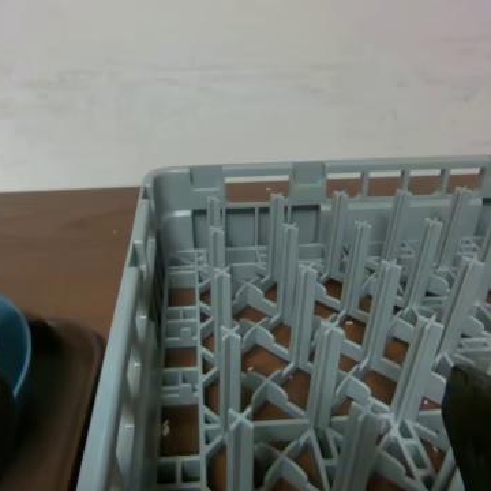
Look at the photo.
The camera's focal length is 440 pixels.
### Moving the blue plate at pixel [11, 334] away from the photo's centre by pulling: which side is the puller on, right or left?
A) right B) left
B

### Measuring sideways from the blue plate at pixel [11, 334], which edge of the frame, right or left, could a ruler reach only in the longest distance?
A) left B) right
B

